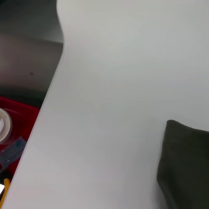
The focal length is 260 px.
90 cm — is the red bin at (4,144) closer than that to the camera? yes
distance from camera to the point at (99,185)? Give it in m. roughly 0.220 m
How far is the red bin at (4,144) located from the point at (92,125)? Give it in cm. roughly 47.1 cm
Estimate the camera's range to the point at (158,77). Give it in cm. roughly 25.2 cm
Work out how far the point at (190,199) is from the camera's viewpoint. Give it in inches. roughly 8.4 in
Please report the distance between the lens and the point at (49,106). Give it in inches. roughly 9.3 in
